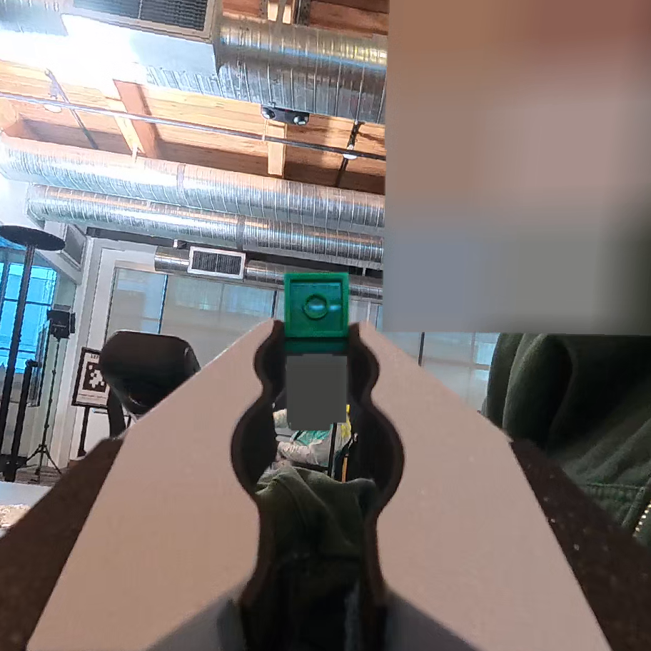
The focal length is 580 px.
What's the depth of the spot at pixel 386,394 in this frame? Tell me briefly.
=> The distance from the camera to the spot at pixel 386,394 is 0.105 meters.
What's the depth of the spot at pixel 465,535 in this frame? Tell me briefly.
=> The distance from the camera to the spot at pixel 465,535 is 0.076 meters.
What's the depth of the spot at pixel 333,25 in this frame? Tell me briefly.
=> The distance from the camera to the spot at pixel 333,25 is 3.839 meters.
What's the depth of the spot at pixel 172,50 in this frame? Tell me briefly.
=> The distance from the camera to the spot at pixel 172,50 is 2.928 meters.
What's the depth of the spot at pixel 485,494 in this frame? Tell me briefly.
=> The distance from the camera to the spot at pixel 485,494 is 0.083 meters.
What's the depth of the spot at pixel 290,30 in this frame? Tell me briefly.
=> The distance from the camera to the spot at pixel 290,30 is 3.038 meters.
